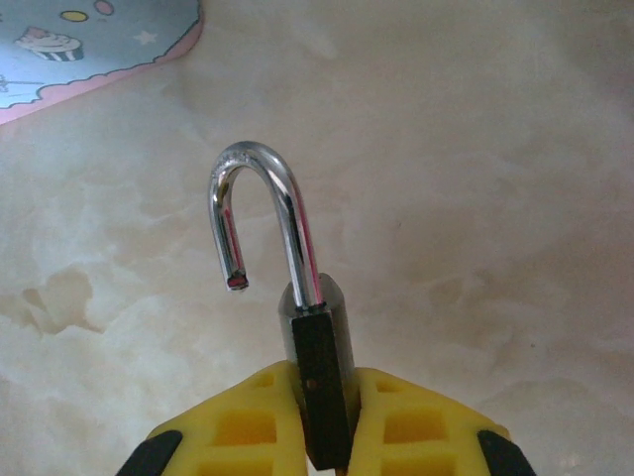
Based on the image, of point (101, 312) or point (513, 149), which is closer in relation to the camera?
point (513, 149)

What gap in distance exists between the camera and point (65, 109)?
15.3 centimetres

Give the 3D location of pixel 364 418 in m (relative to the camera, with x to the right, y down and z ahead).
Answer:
(0.008, 0.032, 0.068)

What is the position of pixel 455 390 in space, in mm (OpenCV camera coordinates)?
(40, 45, 114)

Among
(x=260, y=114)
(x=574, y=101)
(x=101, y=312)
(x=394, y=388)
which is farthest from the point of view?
(x=101, y=312)

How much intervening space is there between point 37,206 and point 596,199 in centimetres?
20.1

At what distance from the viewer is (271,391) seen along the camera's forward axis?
7.8 centimetres

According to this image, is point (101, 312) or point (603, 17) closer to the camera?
point (603, 17)

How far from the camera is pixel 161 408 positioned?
0.490ft

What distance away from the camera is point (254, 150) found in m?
0.076

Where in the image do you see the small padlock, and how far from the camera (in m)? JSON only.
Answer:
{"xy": [319, 347], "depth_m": 0.072}

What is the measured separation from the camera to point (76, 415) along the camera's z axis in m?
0.164

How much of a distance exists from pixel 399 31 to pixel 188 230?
0.095 metres

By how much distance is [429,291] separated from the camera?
0.374 ft

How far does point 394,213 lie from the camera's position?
116 mm

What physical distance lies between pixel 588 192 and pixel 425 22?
0.210 feet

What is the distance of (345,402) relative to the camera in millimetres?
72

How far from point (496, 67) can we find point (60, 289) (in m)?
0.180

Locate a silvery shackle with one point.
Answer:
(260,189)
